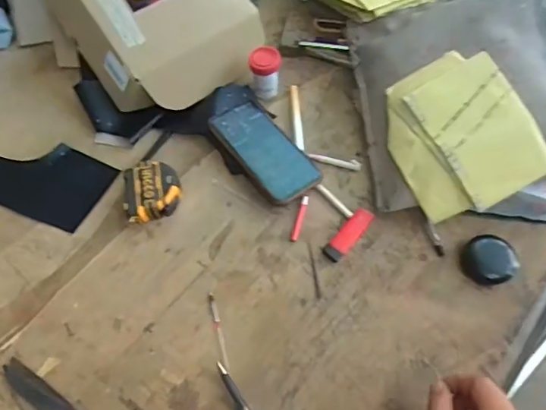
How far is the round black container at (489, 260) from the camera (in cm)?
58.5
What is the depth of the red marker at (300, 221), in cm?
62.4
